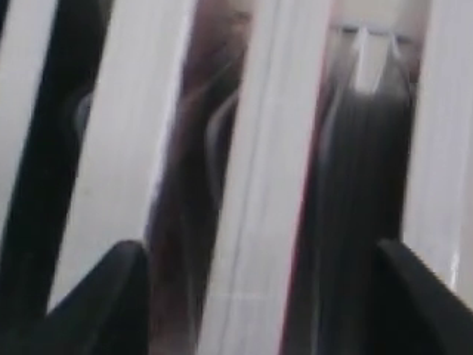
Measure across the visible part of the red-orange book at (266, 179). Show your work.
True span ≈ 1.7 cm
Edges: (228, 173), (304, 185)
Span in pixels = √((304 - 228)² + (185 - 173)²) = 77 px
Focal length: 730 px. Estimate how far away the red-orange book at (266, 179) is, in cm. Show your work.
Depth = focal length × true span / span in pixels = 730 × 1.7 / 77 = 16.1 cm
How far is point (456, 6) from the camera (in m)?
0.160
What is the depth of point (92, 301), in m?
0.093
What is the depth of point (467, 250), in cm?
34.6
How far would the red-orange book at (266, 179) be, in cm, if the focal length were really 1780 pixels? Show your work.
Depth = focal length × true span / span in pixels = 1780 × 1.7 / 77 = 39.3 cm
